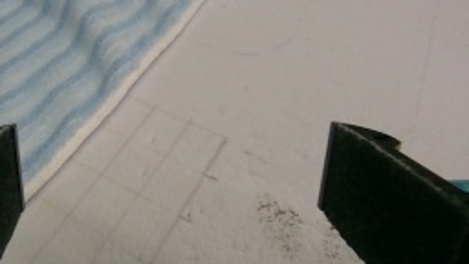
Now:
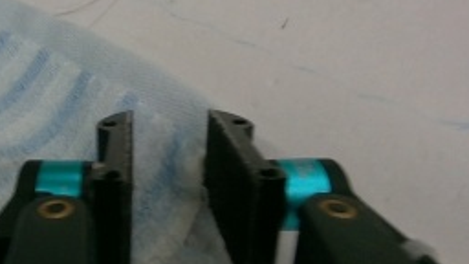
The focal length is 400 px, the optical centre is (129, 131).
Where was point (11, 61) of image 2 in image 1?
[21, 28]
